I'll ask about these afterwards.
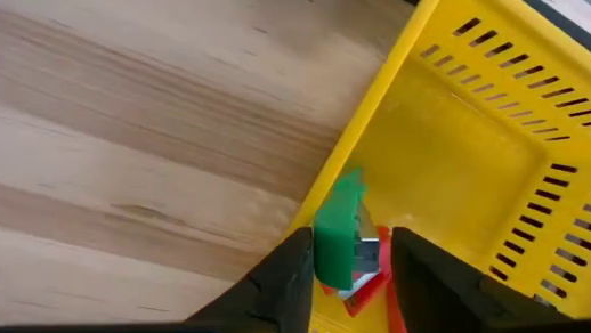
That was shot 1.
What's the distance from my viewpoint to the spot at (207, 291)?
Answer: 16.5 cm
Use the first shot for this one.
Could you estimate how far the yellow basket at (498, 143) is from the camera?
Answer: 17.7 cm
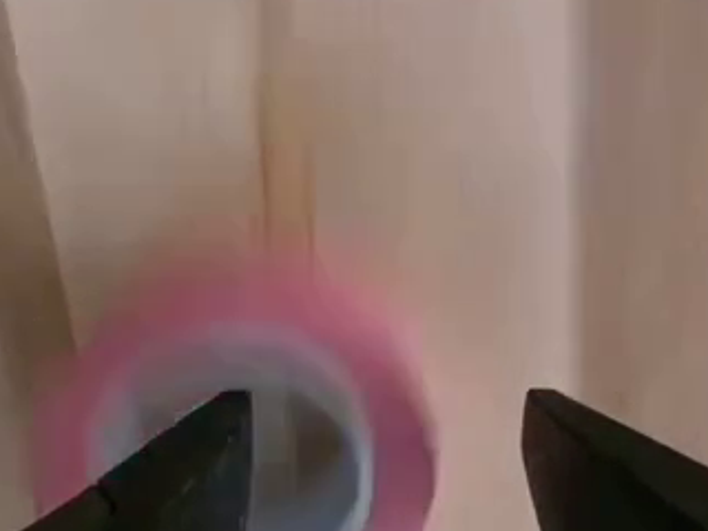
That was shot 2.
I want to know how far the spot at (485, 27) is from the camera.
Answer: 10.9 cm
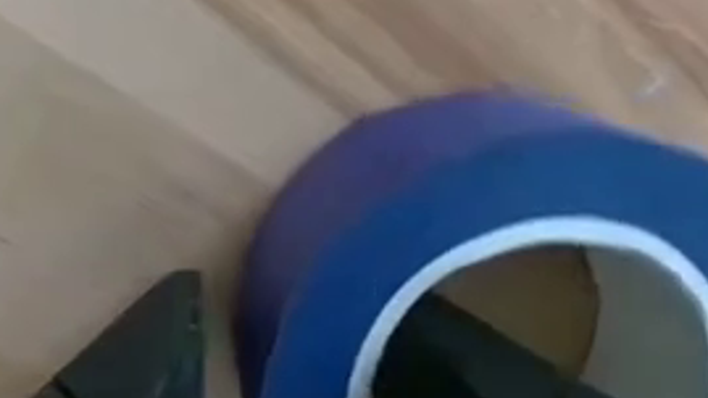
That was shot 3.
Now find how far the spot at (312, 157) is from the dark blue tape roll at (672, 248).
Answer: 4.2 cm
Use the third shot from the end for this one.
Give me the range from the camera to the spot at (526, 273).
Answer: 16.3 cm
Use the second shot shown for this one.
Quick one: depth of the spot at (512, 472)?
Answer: 13.0 cm
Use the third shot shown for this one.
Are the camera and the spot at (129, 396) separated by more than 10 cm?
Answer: no
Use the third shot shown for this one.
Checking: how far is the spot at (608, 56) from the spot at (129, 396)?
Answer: 7.6 cm
